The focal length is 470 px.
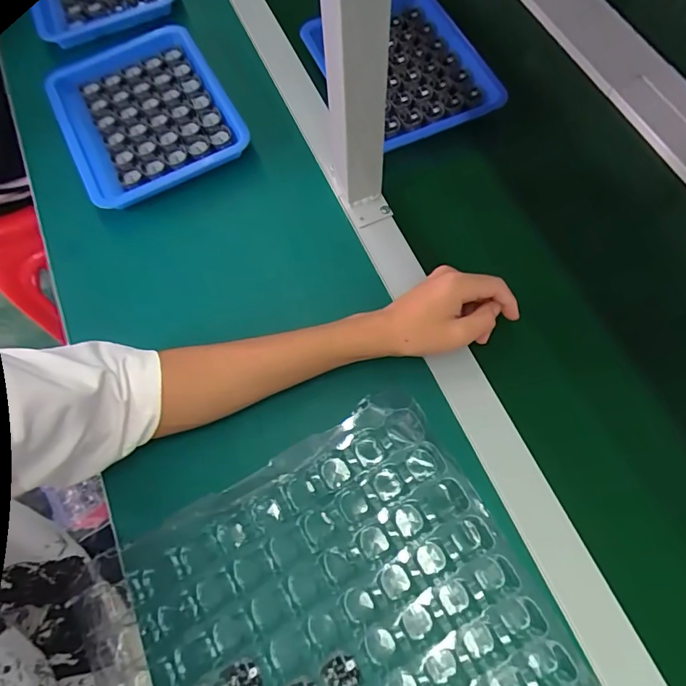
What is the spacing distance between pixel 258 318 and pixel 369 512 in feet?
0.875

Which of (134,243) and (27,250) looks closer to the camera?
(134,243)

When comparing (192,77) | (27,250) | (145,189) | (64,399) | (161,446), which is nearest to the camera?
(64,399)

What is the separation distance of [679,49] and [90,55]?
1.040 metres

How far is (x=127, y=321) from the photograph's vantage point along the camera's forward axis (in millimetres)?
549

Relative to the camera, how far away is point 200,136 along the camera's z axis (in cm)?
50.4

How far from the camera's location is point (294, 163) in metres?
0.497

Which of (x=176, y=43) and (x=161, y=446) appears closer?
(x=161, y=446)

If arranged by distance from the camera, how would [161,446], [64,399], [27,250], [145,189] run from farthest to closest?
[27,250] → [145,189] → [161,446] → [64,399]

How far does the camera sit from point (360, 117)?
18.54 inches

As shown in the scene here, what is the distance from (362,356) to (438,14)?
0.495m

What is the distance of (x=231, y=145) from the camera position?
49.6 cm

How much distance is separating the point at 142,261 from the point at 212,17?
36.3 cm

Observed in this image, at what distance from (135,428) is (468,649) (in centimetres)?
29.4

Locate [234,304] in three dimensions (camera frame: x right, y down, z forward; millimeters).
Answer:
(-125, -44, 537)

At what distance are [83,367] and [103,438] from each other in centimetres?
5.8

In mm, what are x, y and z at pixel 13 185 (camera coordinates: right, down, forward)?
(-498, -238, 708)

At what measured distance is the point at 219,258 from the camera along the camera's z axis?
0.503m

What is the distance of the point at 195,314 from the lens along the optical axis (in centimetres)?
54.4

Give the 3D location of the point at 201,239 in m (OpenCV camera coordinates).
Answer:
(-0.149, -0.110, 0.495)

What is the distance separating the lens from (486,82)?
22.46 inches

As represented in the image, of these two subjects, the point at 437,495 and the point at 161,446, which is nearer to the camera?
the point at 437,495

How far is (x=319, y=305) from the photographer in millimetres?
535
